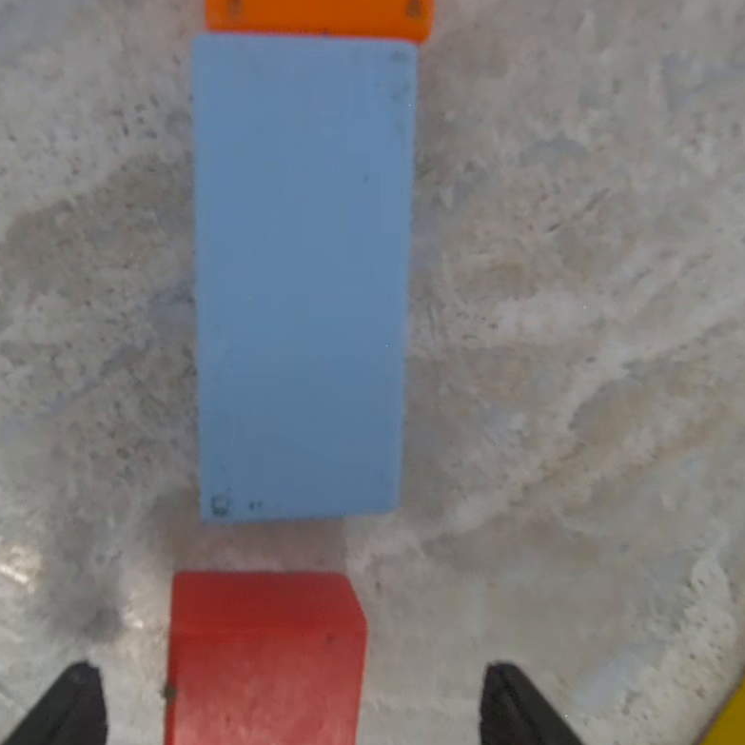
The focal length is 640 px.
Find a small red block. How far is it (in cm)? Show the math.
Position in the image: (264, 734)
Edge pixels: (172, 691), (360, 701)
Span in the image = √((360 − 172)² + (701 − 691)²) = 188 px
True span ≈ 2.9 cm
Distance from the camera = focal length × true span / span in the image = 640 × 2.9 / 188 = 9.9 cm
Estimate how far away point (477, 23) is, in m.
0.10
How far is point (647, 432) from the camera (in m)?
0.11
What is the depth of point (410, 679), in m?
0.12
